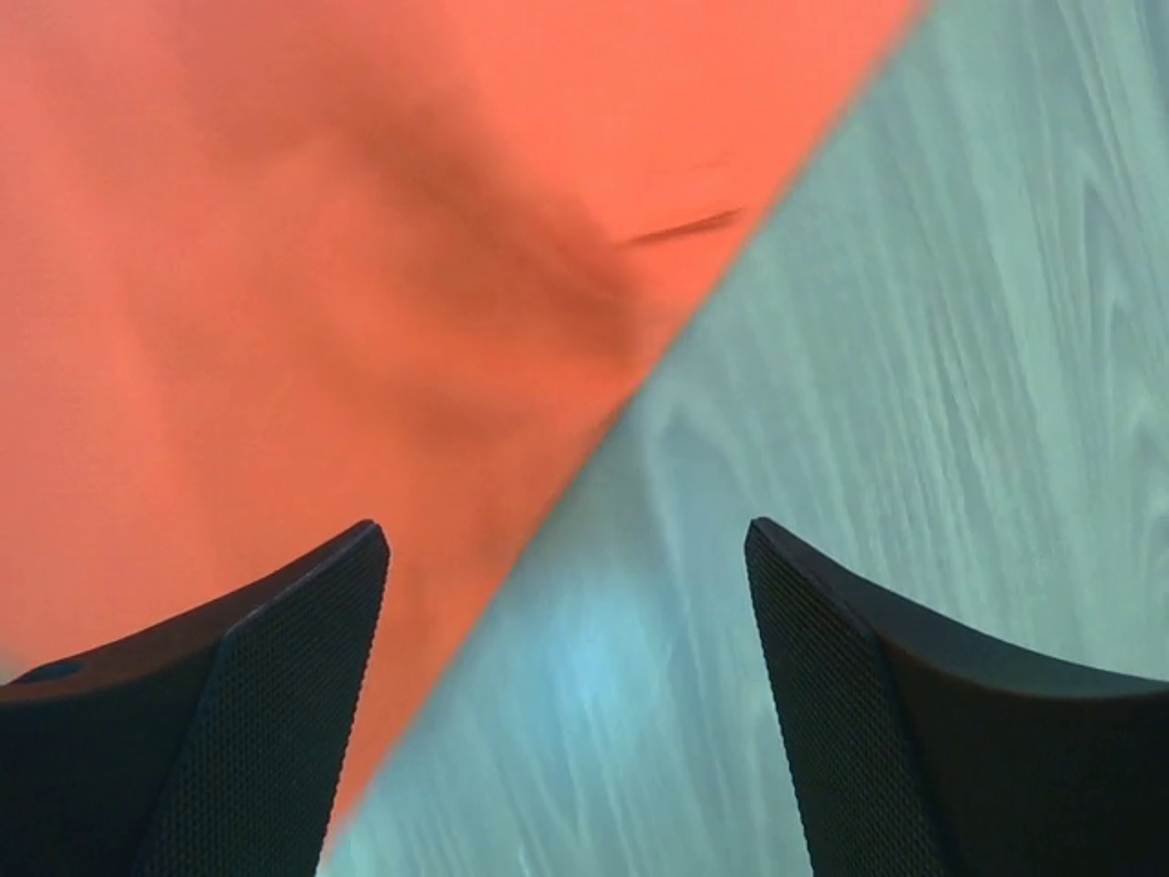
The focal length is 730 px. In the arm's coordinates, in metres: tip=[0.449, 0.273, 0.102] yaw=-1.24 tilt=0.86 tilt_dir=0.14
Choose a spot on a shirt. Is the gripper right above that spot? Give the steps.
Shirt: pixel (274, 274)
Spot straight below the gripper: (518, 497)
Offset right in the image: about -0.070 m
Offset up in the image: about 0.068 m
Image right, in the arm's axes = (cos(yaw), sin(yaw)) = (cos(-1.24), sin(-1.24)) = (0.325, -0.946)
Image up, in the arm's axes = (-sin(yaw), cos(yaw)) = (0.946, 0.325)
Move = offset right * image right + offset up * image up = -0.070 * (0.325, -0.946) + 0.068 * (0.946, 0.325) = (0.042, 0.088) m
Target = tip + move = (0.449, 0.273) + (0.042, 0.088) = (0.491, 0.361) m
Distance to move = sqrt(0.042^2 + 0.088^2) = 0.098 m
Lined up (within 0.02 m)? 0.098 >= 0.02, so no
